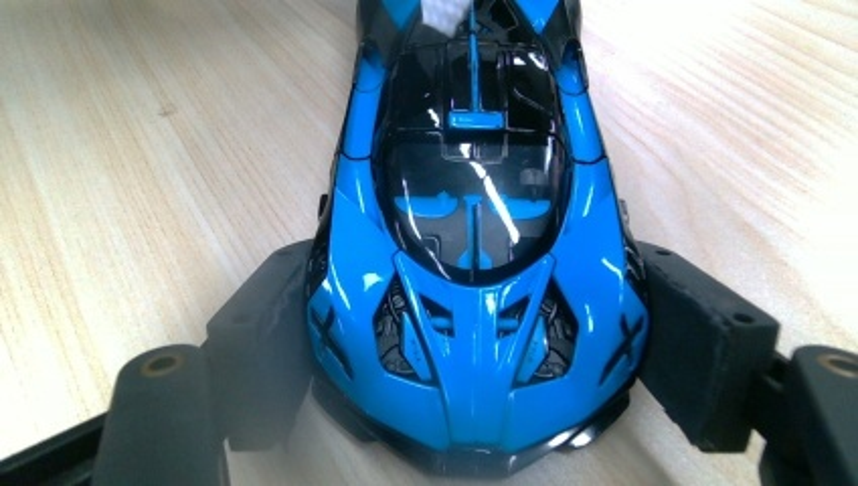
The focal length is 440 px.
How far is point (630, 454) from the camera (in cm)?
9.1
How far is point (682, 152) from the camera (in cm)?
13.3
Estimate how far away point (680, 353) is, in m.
0.07
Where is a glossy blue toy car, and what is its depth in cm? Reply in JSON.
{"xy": [478, 318], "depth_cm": 7.4}
